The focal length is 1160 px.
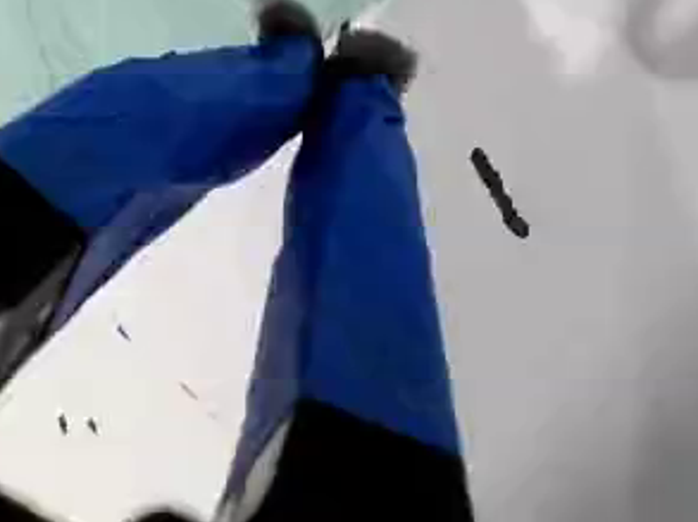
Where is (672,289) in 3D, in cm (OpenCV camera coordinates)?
(4.5, 0.4, 16.6)

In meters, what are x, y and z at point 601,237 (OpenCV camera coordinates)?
(0.036, -0.004, 0.170)

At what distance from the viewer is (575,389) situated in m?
0.178

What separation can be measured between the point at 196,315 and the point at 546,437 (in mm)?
66

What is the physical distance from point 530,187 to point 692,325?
1.17 inches

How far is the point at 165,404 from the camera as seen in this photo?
219 millimetres

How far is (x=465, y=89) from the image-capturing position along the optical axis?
0.573 feet

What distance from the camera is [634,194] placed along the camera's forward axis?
166mm

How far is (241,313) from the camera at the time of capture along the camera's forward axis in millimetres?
204

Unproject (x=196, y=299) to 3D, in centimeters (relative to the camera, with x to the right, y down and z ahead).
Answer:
(-2.7, 0.7, 21.0)

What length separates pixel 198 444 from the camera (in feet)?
0.710

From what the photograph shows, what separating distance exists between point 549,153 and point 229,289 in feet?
0.211

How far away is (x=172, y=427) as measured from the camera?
0.720 ft

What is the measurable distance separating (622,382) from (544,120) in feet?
0.130

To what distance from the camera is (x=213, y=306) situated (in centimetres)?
20.8

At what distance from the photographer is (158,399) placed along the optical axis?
22.0 cm

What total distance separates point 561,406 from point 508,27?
0.189 feet
